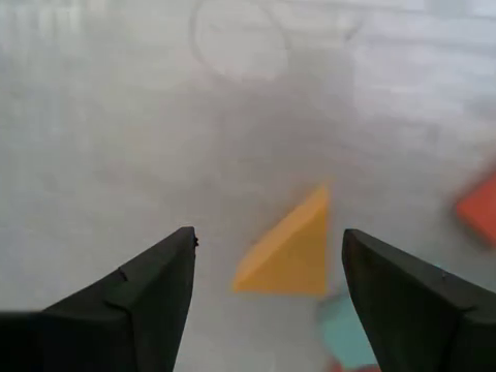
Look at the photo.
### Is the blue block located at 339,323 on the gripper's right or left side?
right

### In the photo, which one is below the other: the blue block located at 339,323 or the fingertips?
the blue block located at 339,323

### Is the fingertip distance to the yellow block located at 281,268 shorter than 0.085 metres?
yes

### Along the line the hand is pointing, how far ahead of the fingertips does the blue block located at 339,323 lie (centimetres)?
approx. 3.4 centimetres

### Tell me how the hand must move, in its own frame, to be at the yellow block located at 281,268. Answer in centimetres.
0.7 centimetres right, 2.7 centimetres down, 2.5 centimetres forward

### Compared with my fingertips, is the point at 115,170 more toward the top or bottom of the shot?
top

